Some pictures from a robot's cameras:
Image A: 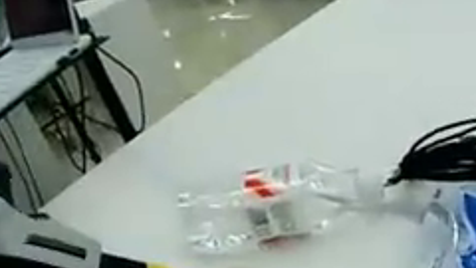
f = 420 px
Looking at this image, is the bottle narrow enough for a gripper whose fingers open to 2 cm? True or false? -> false
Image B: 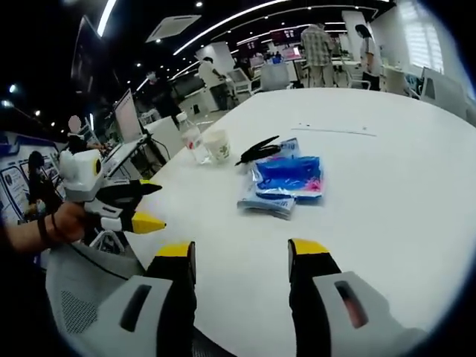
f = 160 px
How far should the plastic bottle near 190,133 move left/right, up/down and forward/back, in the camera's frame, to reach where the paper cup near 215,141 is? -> right: 8.2 cm, then down: 3.1 cm, then back: 2.3 cm
